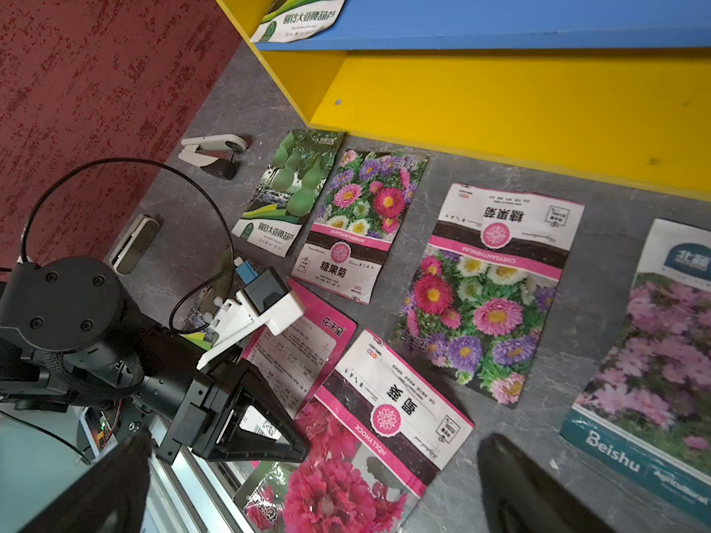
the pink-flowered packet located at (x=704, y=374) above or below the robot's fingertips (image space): Above.
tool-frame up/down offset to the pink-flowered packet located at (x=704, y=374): 72mm down.
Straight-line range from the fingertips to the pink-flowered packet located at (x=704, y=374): 282mm.
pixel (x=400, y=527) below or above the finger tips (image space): Below.
